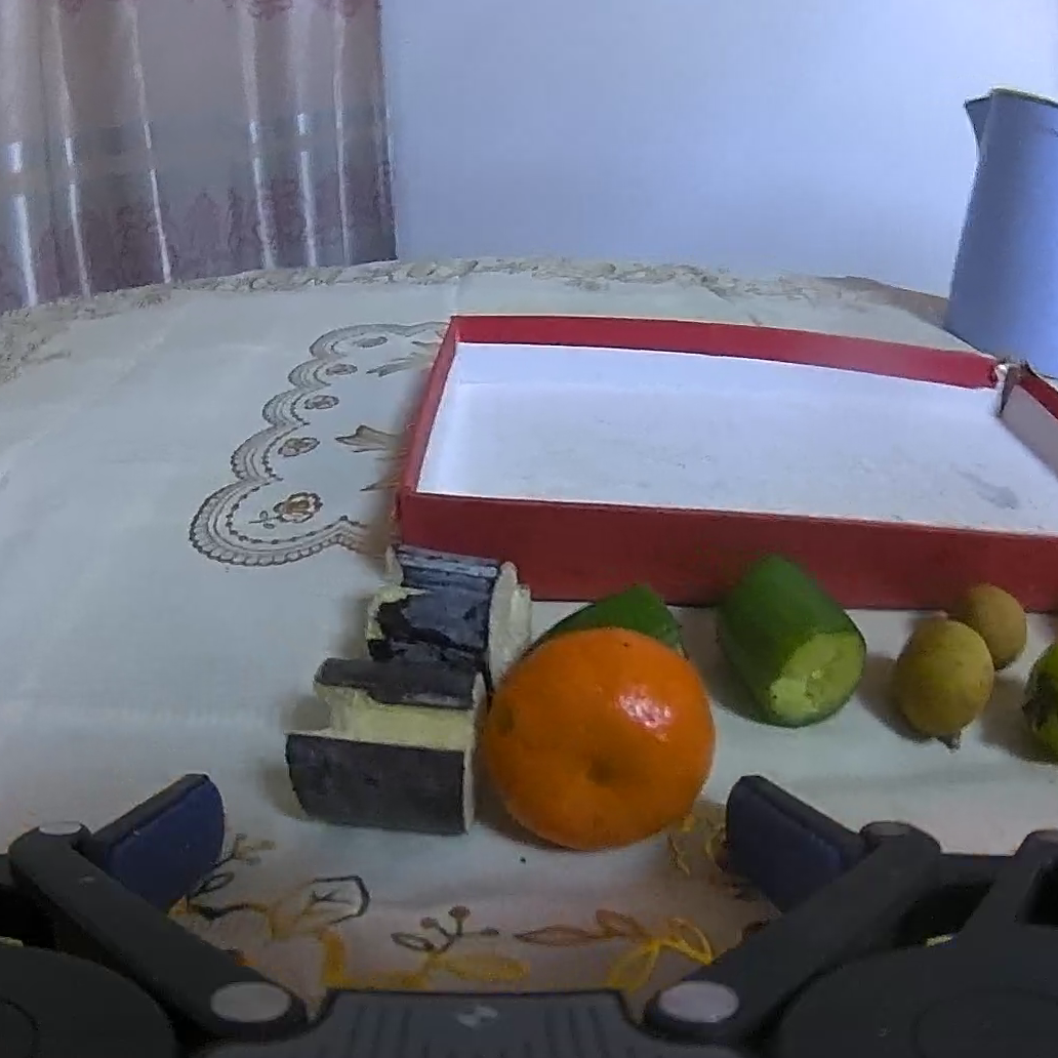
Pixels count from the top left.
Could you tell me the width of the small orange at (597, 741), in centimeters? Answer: Around 4.4 centimeters.
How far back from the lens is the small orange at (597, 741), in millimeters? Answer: Around 132 millimeters.
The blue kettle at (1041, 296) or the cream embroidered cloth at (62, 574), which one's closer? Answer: The cream embroidered cloth.
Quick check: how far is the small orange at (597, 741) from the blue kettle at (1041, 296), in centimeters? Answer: Around 57.1 centimeters.
